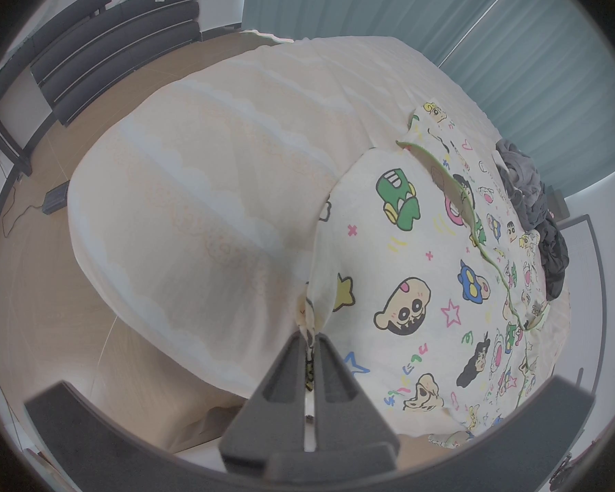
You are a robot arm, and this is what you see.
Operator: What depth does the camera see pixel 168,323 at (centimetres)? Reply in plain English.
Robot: In camera coordinates, pixel 168,323 has a depth of 8.2 cm.
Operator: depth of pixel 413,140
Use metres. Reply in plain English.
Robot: Seen from the camera, pixel 413,140 lies at a depth of 0.168 m.
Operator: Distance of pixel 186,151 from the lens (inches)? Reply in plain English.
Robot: Pixel 186,151 appears at a camera distance of 4.0 in.
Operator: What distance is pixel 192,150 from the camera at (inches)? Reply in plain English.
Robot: From the lens, pixel 192,150 is about 4.1 in away.
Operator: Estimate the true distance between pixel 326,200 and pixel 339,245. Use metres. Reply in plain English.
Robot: As the crow flies, pixel 326,200 to pixel 339,245 is 0.035 m.
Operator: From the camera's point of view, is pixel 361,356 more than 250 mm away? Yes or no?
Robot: No.
